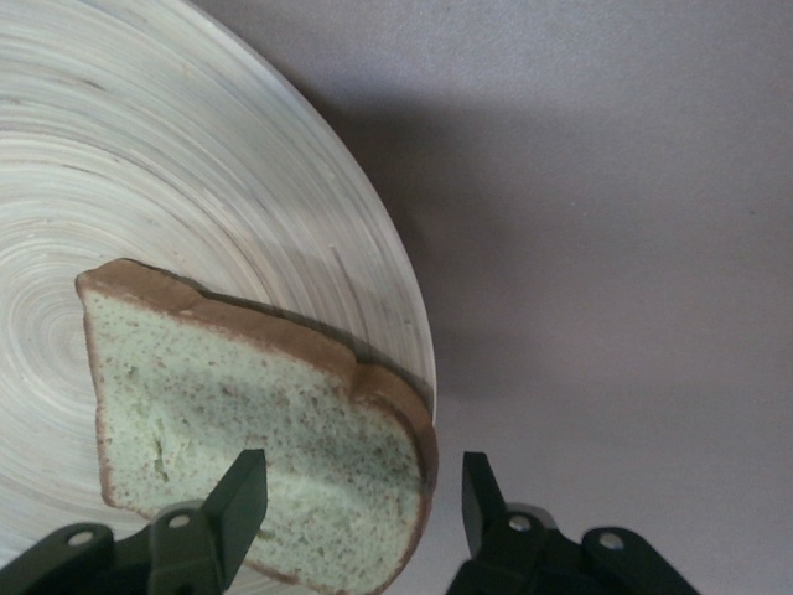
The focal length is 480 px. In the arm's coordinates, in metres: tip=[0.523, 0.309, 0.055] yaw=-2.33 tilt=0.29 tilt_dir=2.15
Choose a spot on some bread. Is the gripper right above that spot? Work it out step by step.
Bread: pixel (205, 378)
Where the gripper would land: (368, 472)
Offset right in the picture ≈ -0.059 m
Offset up in the picture ≈ 0.026 m
Picture right, in the arm's axes = (cos(yaw), sin(yaw)) = (cos(-2.33), sin(-2.33)) = (-0.688, -0.725)
Picture up, in the arm's axes = (-sin(yaw), cos(yaw)) = (0.725, -0.688)
Move = offset right · picture right + offset up · picture up = -0.059 · (-0.688, -0.725) + 0.026 · (0.725, -0.688) = (0.059, 0.025) m
Target = tip + move = (0.523, 0.309) + (0.059, 0.025) = (0.582, 0.334) m
Distance to move = √(0.059² + 0.025²) = 0.064 m
Lined up (within 0.02 m)? 0.064 ≥ 0.02, so no
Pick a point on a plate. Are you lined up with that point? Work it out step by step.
Plate: pixel (157, 148)
Where the gripper would land: (368, 472)
Offset right in the picture ≈ -0.073 m
Offset up in the picture ≈ 0.103 m
Picture right, in the arm's axes = (cos(yaw), sin(yaw)) = (cos(-2.33), sin(-2.33)) = (-0.688, -0.725)
Picture up, in the arm's axes = (-sin(yaw), cos(yaw)) = (0.725, -0.688)
Move = offset right · picture right + offset up · picture up = -0.073 · (-0.688, -0.725) + 0.103 · (0.725, -0.688) = (0.125, -0.018) m
Target = tip + move = (0.523, 0.309) + (0.125, -0.018) = (0.648, 0.291) m
Distance to move = √(0.125² + (-0.018)²) = 0.126 m
Lined up (within 0.02 m)? 0.126 ≥ 0.02, so no
